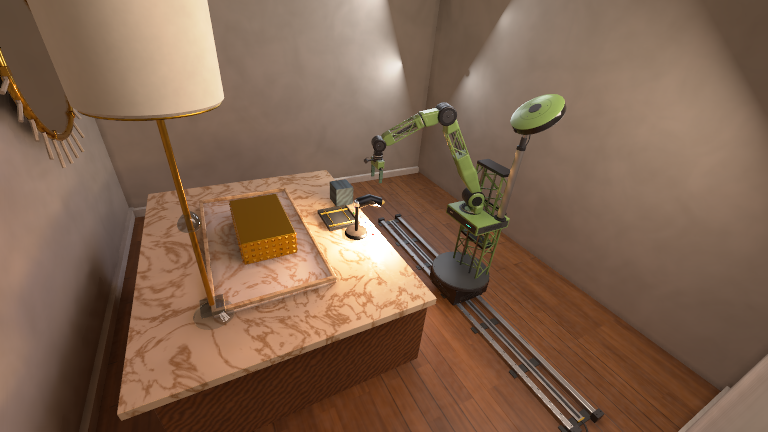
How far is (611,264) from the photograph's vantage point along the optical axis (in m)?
2.861

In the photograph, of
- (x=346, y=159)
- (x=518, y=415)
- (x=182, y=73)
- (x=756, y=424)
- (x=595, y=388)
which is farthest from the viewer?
(x=346, y=159)

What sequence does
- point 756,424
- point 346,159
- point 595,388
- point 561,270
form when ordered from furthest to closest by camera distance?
1. point 346,159
2. point 561,270
3. point 595,388
4. point 756,424

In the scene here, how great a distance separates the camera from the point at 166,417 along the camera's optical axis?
1508 mm

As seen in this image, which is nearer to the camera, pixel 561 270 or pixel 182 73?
pixel 182 73

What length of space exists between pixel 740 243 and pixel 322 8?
4.067m

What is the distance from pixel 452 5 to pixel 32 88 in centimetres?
391.7

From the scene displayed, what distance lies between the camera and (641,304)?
2.708 meters

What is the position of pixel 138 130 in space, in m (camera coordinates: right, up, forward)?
(-2.476, 0.862, 3.335)

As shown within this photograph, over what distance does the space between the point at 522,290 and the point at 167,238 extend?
292.6 centimetres

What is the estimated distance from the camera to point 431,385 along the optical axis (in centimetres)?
223.1

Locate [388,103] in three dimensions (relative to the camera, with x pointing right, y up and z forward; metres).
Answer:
(0.061, 1.526, 4.485)

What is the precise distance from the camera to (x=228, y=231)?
226.8 centimetres

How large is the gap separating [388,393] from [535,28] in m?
3.335

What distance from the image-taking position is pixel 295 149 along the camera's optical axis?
13.769 ft

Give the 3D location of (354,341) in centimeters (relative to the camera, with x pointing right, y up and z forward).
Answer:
(-16.9, -71.8, 189.1)

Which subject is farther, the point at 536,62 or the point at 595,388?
the point at 536,62

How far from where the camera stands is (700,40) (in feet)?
6.887

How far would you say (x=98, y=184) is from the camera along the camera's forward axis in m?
2.860

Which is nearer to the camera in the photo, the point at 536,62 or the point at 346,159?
the point at 536,62

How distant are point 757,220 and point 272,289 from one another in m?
2.940

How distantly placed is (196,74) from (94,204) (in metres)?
2.442

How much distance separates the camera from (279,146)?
408.2 cm
